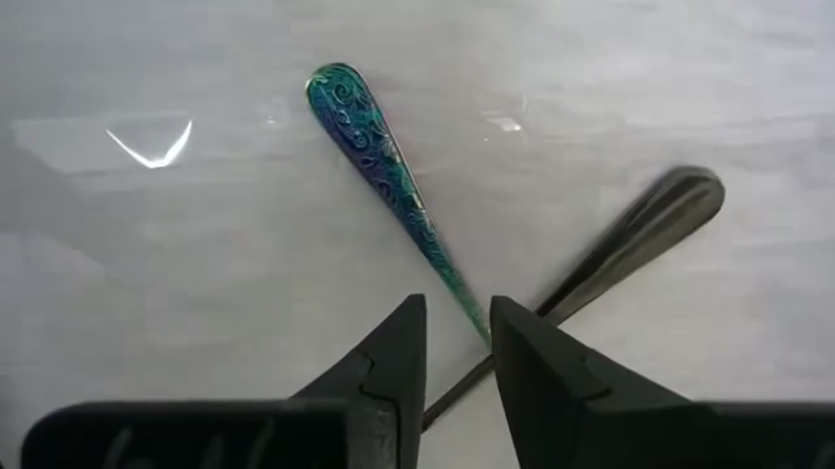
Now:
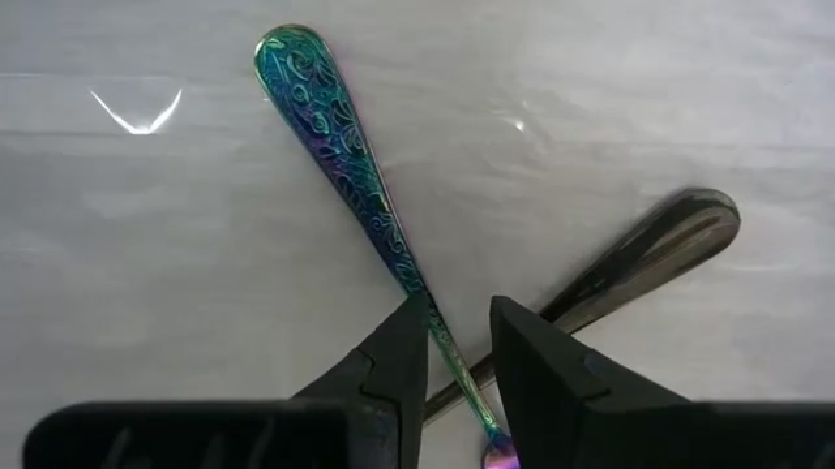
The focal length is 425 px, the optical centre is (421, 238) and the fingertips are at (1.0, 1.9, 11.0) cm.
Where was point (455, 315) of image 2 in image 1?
[484, 293]
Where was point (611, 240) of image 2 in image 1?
[614, 219]
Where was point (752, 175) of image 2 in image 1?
[732, 151]
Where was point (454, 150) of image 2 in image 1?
[475, 153]
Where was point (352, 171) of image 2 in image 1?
[390, 176]
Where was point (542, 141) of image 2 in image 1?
[548, 141]
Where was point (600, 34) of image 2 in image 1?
[590, 44]
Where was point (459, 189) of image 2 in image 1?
[482, 186]
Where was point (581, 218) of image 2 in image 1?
[585, 202]
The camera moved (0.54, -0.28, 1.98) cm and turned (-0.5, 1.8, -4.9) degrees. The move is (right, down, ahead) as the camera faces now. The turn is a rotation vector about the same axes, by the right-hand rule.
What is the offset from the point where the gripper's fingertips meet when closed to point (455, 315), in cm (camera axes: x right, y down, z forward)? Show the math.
In image 1: (484, 293)
Lens distortion: small
Without the rotation = (484, 293) rotated by (0.5, -1.8, 4.9) degrees = (466, 294)
Parallax in y = 294 - 315 = -21 px
Pixels from centre = 294 - 238 = 56 px
Depth = (focal length · move down - pixels from centre · move ahead) / parallax = (425 · (-0.28) - 56 · 1.98) / (-21) = (-119 - 110.88) / (-21) = -229.88 / (-21) = 10.9 cm
Right of the camera = (x - centre x) · depth / focal length = (455 - 421) · 10.9 / 425 = 0.9 cm
Down from the camera = (y - centre y) · depth / focal length = (315 - 238) · 10.9 / 425 = 2.0 cm
Offset = (right, down, depth) - fingertips = (0.9, 2.0, 10.9) - (1.0, 1.9, 11.0) = (-0.1, 0.1, -0.1) cm
Between the fingers? yes
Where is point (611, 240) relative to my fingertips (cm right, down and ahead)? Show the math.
In image 1: (614, 219)
Lens distortion: small
Without the rotation = (614, 219) rotated by (0.5, -1.8, 4.9) degrees = (599, 231)
Parallax in x = 599 - 611 = -12 px
Pixels from centre = 599 - 421 = 178 px
Depth = (focal length · move right - pixels from centre · move ahead) / parallax = (425 · 0.54 - 178 · 1.98) / (-12) = (229.5 - 352.44) / (-12) = -122.94 / (-12) = 10.2 cm
Right of the camera = (x - centre x) · depth / focal length = (611 - 421) · 10.2 / 425 = 4.6 cm
Down from the camera = (y - centre y) · depth / focal length = (240 - 238) · 10.2 / 425 = 0.0 cm
Offset = (right, down, depth) - fingertips = (4.6, 0.0, 10.2) - (1.0, 1.9, 11.0) = (3.6, -1.9, -0.8) cm
Between the fingers? no
